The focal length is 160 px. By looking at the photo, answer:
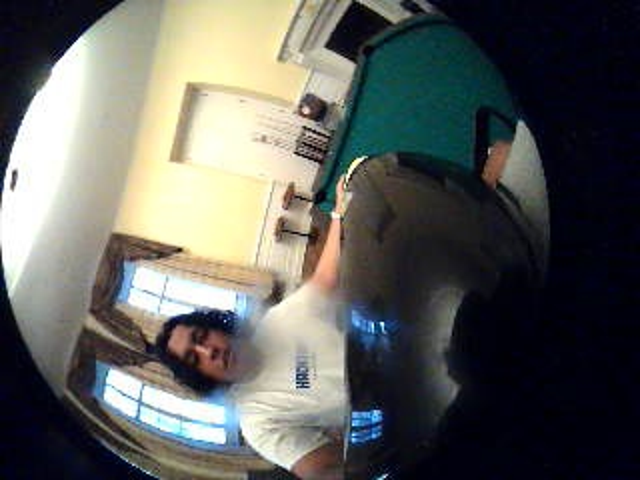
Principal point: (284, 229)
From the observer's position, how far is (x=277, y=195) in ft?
8.562

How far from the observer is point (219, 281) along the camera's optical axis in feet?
6.604

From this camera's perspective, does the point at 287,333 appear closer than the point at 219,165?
Yes

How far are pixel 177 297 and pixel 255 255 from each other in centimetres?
174.9

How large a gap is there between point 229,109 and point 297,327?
10.847ft

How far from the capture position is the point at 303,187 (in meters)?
2.868

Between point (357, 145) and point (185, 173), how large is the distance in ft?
8.709

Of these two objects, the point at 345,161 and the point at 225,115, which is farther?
the point at 225,115

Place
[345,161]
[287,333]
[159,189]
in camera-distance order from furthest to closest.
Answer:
[159,189] → [345,161] → [287,333]

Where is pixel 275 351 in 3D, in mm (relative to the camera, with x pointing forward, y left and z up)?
(368, 26, -349)

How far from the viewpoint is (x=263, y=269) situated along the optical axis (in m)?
2.494

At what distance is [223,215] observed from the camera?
7.893 ft

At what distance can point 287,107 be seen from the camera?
7.702 feet

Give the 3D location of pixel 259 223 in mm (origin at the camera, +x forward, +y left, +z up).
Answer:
(2520, 411, 105)

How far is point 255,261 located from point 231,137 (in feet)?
7.412

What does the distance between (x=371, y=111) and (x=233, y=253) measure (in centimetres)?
243.0

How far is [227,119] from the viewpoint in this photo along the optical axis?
92.41 inches

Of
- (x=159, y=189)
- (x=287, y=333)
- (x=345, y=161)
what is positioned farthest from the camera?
(x=159, y=189)

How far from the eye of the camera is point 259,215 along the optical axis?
252.7 cm

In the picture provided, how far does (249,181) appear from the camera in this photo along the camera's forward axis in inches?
98.70

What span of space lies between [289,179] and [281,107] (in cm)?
140.7

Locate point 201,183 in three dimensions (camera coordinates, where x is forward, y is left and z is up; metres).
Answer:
(2.331, 1.387, 0.777)
